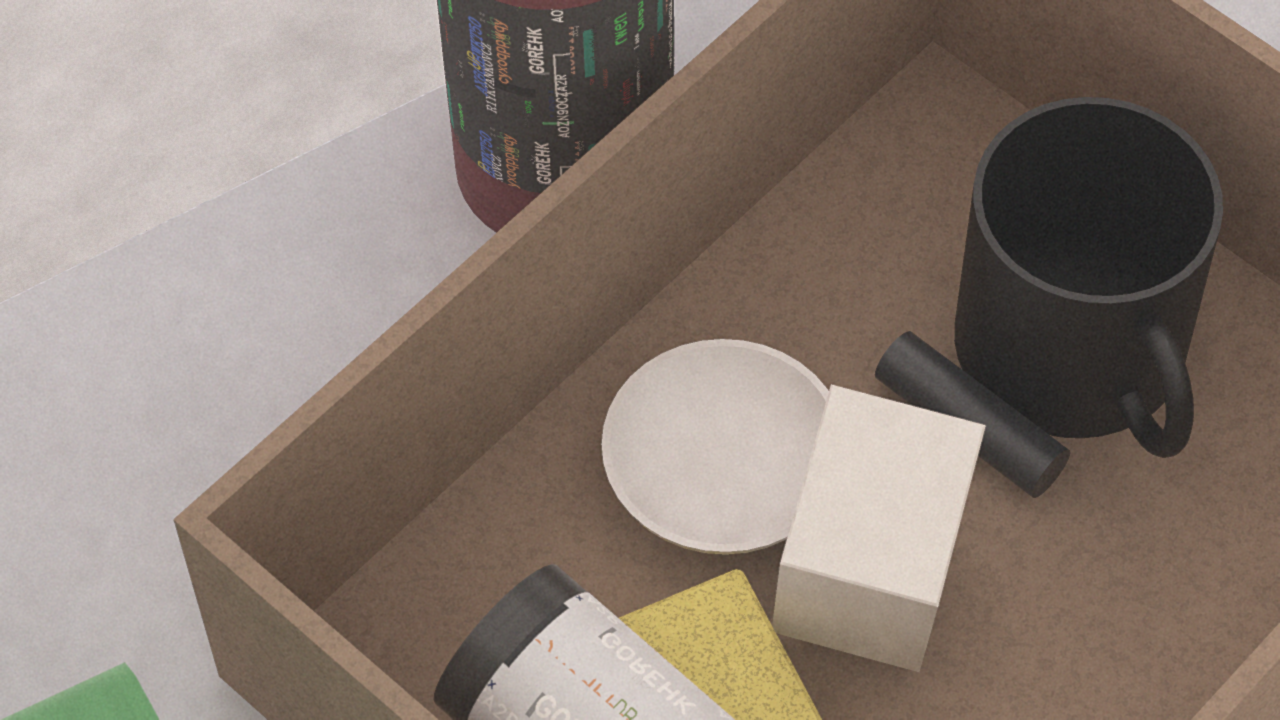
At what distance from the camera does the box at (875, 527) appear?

Its depth is about 106.9 centimeters.

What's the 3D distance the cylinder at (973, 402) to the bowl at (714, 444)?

Around 9.8 centimeters, point to point.

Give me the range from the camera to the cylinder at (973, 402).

118.0 centimeters, roughly.

